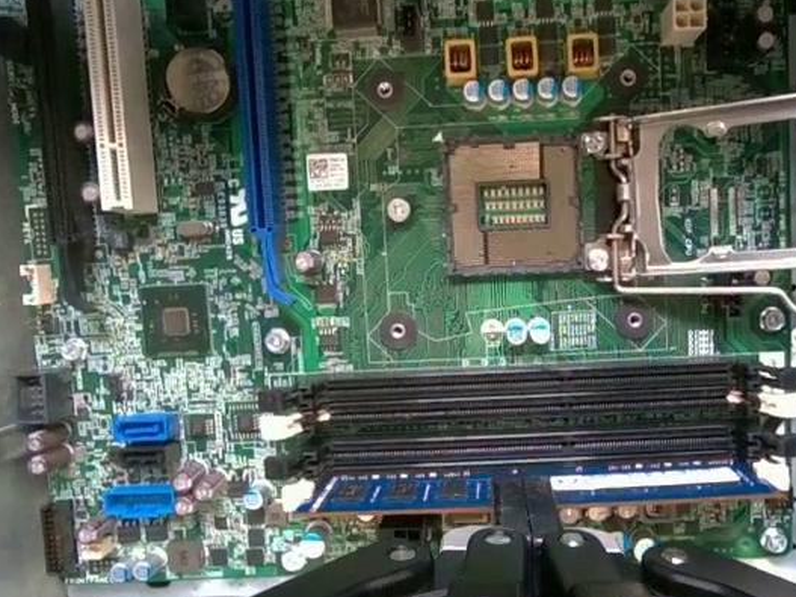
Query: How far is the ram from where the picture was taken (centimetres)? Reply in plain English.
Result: The camera is 17.7 centimetres from the ram.
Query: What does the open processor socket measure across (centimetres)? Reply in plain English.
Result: I'd put it at 4.0 centimetres.
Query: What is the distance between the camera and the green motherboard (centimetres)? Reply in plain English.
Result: The green motherboard sits about 18.9 centimetres away.
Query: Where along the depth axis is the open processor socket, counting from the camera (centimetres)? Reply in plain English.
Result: Depth: 18.6 centimetres.
